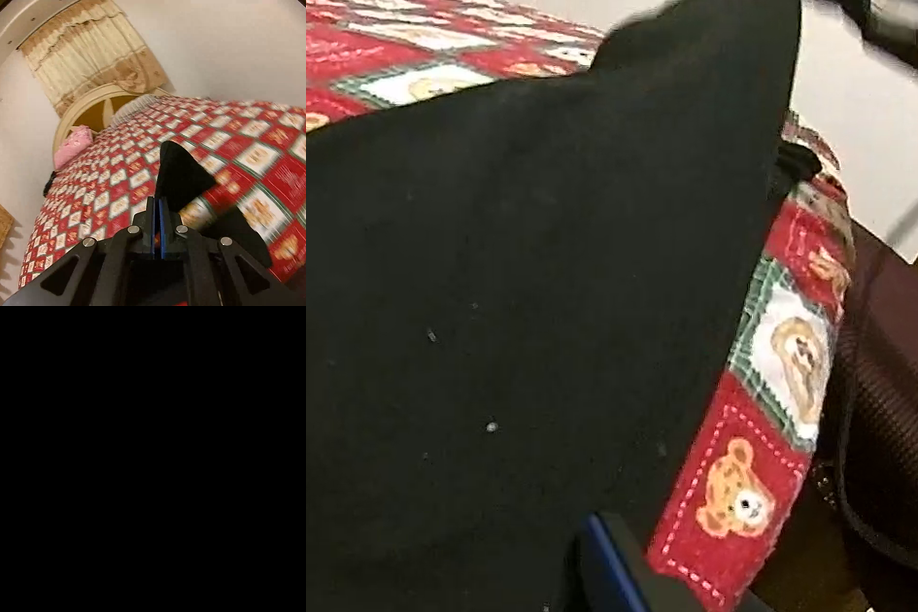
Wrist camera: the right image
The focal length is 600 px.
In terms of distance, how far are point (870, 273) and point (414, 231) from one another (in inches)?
22.99

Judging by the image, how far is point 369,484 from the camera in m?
0.110

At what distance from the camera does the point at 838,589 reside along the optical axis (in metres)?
0.532

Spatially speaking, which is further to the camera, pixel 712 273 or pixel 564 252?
pixel 712 273

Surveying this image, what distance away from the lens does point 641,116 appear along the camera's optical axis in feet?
0.757

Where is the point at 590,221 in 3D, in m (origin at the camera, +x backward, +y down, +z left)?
(-0.189, -0.027, 0.006)

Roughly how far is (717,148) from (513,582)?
18.9 centimetres

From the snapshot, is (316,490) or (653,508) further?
(653,508)

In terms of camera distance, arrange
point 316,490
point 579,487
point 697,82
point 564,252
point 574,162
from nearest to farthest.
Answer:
point 316,490 < point 579,487 < point 564,252 < point 574,162 < point 697,82

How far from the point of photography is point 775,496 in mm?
192

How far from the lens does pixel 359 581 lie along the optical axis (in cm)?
9.6

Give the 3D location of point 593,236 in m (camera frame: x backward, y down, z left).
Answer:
(-0.187, -0.022, 0.005)

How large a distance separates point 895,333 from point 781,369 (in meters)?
0.348

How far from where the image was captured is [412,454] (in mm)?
119

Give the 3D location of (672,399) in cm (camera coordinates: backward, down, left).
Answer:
(-17.3, 2.7, -1.8)

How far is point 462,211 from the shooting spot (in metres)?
0.168

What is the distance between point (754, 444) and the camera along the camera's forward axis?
0.204 m

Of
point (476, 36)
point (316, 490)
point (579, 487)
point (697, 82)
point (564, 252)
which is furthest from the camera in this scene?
point (476, 36)

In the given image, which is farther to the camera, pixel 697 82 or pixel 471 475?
pixel 697 82

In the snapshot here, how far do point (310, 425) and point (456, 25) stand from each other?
43.1 cm

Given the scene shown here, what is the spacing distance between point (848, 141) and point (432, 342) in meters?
1.454

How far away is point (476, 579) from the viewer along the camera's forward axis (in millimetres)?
108

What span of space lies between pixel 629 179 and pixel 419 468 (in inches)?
5.09
